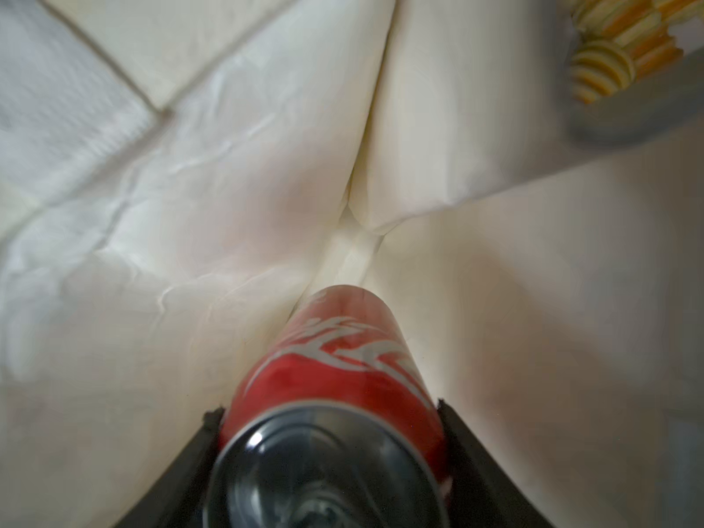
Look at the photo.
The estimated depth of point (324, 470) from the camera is 67mm.
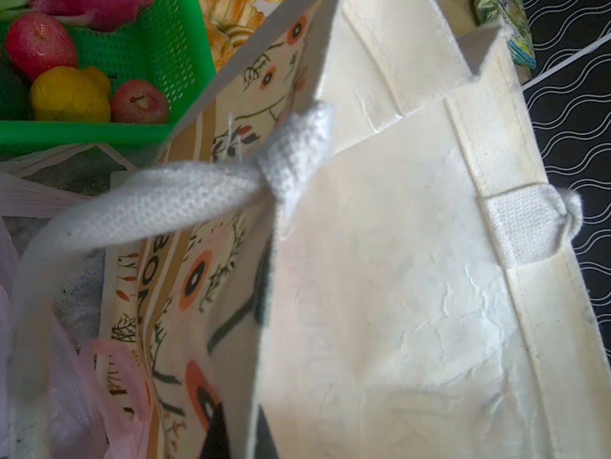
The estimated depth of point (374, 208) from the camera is 232mm.
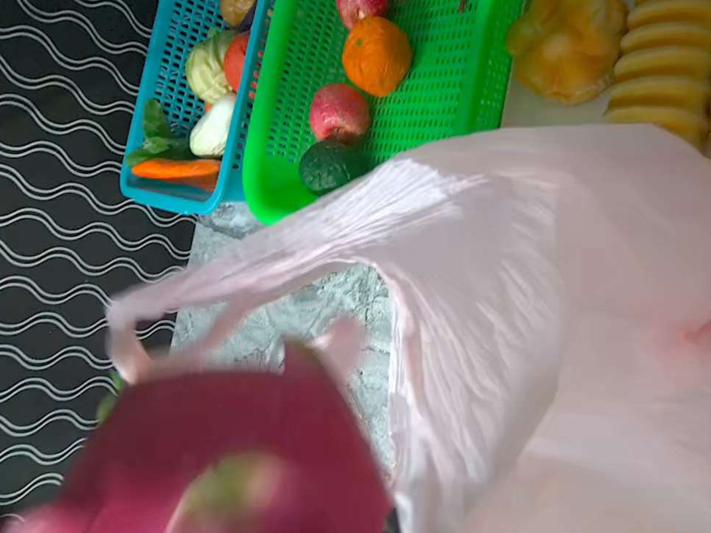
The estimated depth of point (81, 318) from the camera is 745mm.
